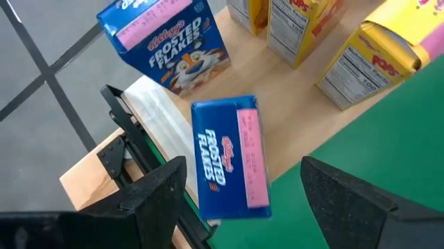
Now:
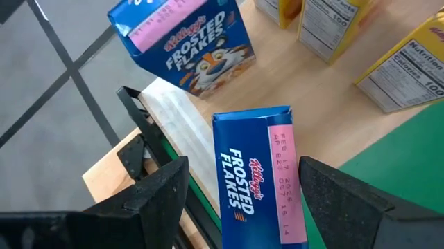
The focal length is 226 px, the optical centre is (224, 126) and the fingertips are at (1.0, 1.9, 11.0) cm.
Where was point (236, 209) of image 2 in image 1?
[211, 182]
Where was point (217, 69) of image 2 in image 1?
[195, 69]
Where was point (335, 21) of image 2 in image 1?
[294, 29]
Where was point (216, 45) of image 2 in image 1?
[194, 47]
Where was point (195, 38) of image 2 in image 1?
[175, 40]
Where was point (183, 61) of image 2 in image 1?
[164, 60]
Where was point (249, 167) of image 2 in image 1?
[222, 145]
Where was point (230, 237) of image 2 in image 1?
[207, 206]
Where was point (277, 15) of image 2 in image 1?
[249, 24]
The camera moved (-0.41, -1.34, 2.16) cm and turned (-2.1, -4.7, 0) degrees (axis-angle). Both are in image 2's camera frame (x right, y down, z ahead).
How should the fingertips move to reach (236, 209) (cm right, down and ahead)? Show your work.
In image 1: (211, 182)
Lens distortion: small
With the camera's turn undone = (211, 182) rotated by (2.1, 4.7, 0) degrees = (230, 173)
Shift in y = 173 - 209 = -36 px
Pixels from centre = 173 - 126 = 47 px
Depth = (focal length * move down - pixels from centre * move ahead) / shift = (226 * (-1.34) - 47 * 2.16) / (-36) = (-302.84 - 101.52) / (-36) = -404.36 / (-36) = 11.2 cm
Right of the camera = (x - centre x) * depth / focal length = (236 - 224) * 11.2 / 226 = 0.6 cm
Down from the camera = (y - centre y) * depth / focal length = (209 - 126) * 11.2 / 226 = 4.1 cm
From the fingertips = (right, down, depth) - fingertips = (0.6, 4.1, 11.2) - (1.0, 1.9, 11.0) = (-0.4, 2.2, 0.2) cm
Would the fingertips close on that exact spot? no
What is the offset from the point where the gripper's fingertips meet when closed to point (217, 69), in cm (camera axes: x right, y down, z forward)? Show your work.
In image 1: (195, 69)
Lens distortion: small
With the camera's turn undone = (195, 69) rotated by (2.1, 4.7, 0) degrees = (213, 61)
Shift in y = 61 - 69 = -8 px, too small to triangulate
Depth by eye ~ 19.4 cm
Right of the camera = (x - centre x) * depth / focal length = (217 - 224) * 19.4 / 226 = -0.6 cm
Down from the camera = (y - centre y) * depth / focal length = (69 - 126) * 19.4 / 226 = -4.9 cm
From the fingertips = (right, down, depth) - fingertips = (-0.6, -4.9, 19.4) - (1.0, 1.9, 11.0) = (-1.6, -6.8, 8.4) cm
Would the fingertips close on that exact spot? no
